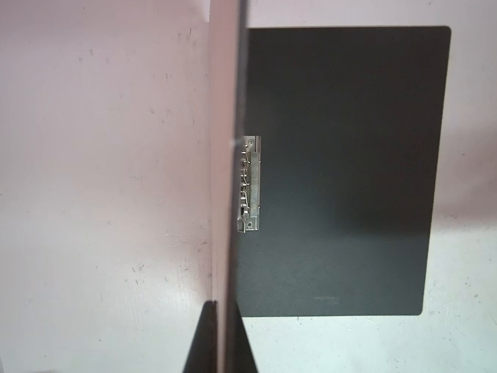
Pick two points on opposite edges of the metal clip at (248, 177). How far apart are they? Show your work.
Physical span: about 10.1 cm
Endpoints: (248, 230), (249, 135)
Span in pixels = sqrt((249 - 248)^2 + (230 - 135)^2) = 95 px
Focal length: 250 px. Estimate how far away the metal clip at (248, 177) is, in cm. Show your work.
Distance = focal length * physical span / span in pixels = 250 * 10.1 / 95 = 26.6 cm
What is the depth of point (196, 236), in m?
0.287
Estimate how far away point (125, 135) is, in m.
0.272
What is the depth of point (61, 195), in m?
0.281
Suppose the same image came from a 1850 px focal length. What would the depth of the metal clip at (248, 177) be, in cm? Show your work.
Distance = focal length * physical span / span in pixels = 1850 * 10.1 / 95 = 196.7 cm
